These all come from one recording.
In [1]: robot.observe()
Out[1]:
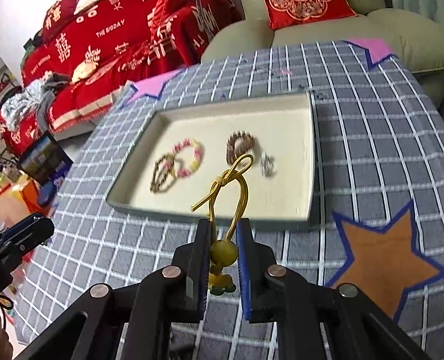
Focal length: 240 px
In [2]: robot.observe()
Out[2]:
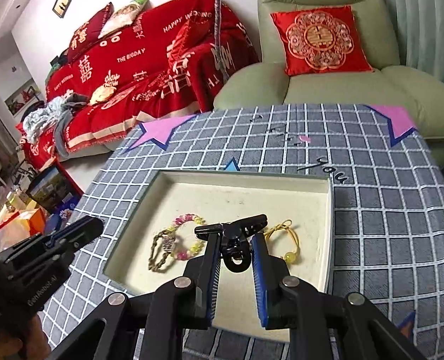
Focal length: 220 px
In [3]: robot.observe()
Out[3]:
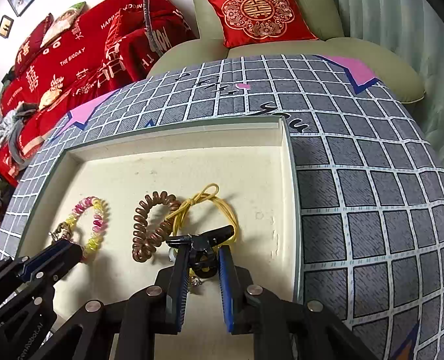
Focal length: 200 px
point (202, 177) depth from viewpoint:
18 cm
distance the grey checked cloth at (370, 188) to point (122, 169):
26 cm
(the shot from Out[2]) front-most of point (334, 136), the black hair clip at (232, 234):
The black hair clip at (232, 234)
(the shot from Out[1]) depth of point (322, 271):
21 cm
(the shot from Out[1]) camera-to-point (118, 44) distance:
146 cm
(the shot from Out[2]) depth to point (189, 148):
46 cm
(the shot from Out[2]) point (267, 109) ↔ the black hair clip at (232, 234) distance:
43 cm
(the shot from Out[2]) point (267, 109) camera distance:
49 cm
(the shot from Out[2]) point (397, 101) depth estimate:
52 cm
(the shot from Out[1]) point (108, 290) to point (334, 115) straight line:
36 cm
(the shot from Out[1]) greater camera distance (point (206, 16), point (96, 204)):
Point (206, 16)
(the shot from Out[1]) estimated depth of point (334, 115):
32 cm
